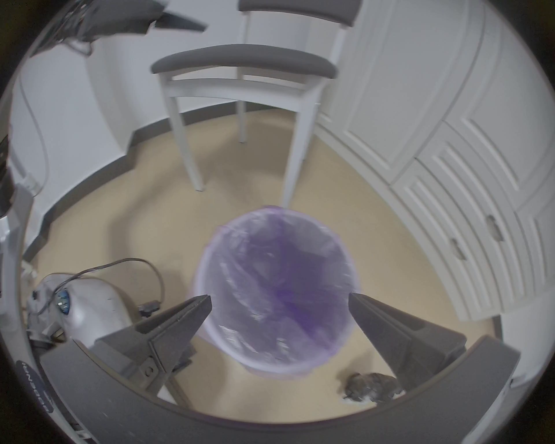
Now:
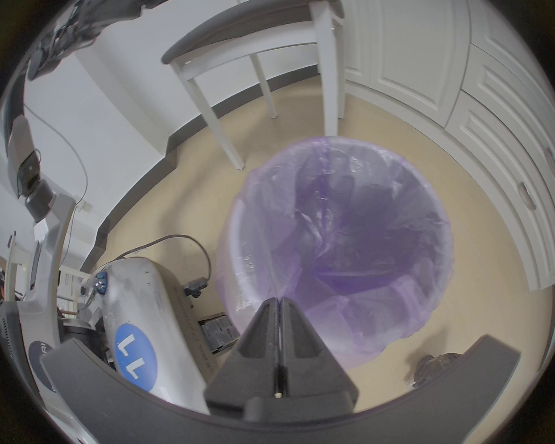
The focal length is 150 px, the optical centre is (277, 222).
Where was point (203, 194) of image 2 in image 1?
[158, 209]
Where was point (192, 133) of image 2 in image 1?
[157, 133]
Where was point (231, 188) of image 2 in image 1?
[187, 208]
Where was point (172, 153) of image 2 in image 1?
[132, 149]
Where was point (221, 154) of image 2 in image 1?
[183, 168]
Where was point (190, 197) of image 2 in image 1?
[144, 208]
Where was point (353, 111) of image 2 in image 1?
[314, 153]
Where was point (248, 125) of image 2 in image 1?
[215, 143]
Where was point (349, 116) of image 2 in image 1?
[310, 157]
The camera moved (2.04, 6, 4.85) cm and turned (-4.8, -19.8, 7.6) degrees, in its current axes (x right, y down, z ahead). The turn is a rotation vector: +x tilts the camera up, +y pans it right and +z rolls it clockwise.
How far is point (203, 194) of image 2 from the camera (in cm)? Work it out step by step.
Same point in image 1: (158, 209)
Lens distortion: too large to triangulate
Depth ≈ 54.8 cm
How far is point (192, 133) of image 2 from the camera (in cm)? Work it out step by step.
Same point in image 1: (157, 133)
Lens distortion: too large to triangulate
Depth ≈ 83.1 cm
